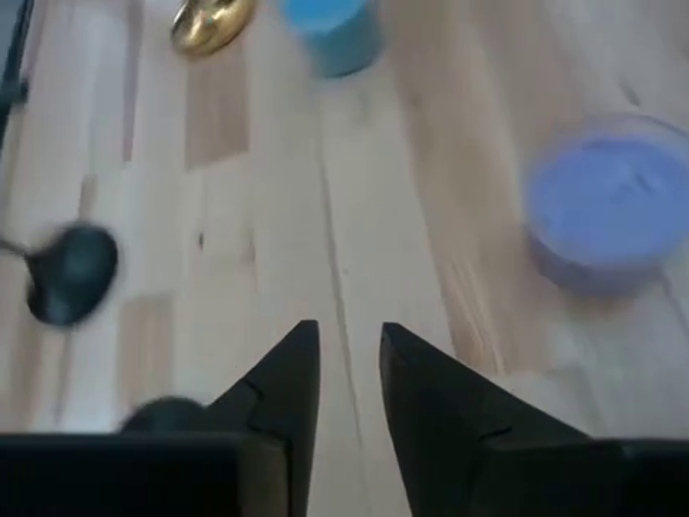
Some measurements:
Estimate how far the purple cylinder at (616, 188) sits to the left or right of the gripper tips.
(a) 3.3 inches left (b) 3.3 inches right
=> (b) 3.3 inches right
